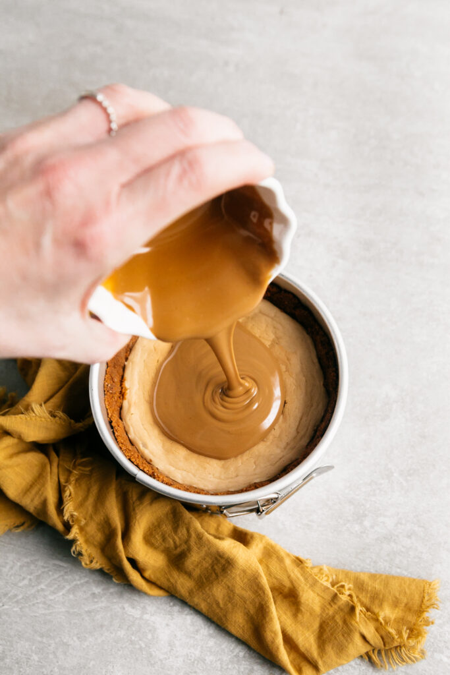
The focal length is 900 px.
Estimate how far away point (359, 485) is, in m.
0.580
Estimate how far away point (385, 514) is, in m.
0.576
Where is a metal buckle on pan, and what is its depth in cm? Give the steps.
Pixel: (264, 501)
Opposite edges: (206, 511), (333, 467)
Size in pixels = √((333 - 206)² + (511 - 467)²) = 134 px
True size ≈ 7.8 cm
Distance from the camera = focal length · true size / size in pixels = 900 · 7.8 / 134 = 52.4 cm
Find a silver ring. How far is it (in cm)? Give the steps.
Pixel: (105, 107)
Opposite edges: (90, 91), (118, 128)
Size in pixels = √((118 - 90)² + (128 - 91)²) = 46 px
True size ≈ 2.1 cm
Distance from the camera = focal length · true size / size in pixels = 900 · 2.1 / 46 = 41.1 cm
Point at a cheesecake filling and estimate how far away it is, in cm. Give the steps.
Pixel: (255, 456)
Opposite edges: (132, 440), (321, 377)
Size in pixels = √((321 - 132)² + (440 - 377)²) = 199 px
True size ≈ 12.4 cm
Distance from the camera = focal length · true size / size in pixels = 900 · 12.4 / 199 = 56.1 cm
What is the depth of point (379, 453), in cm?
58.8
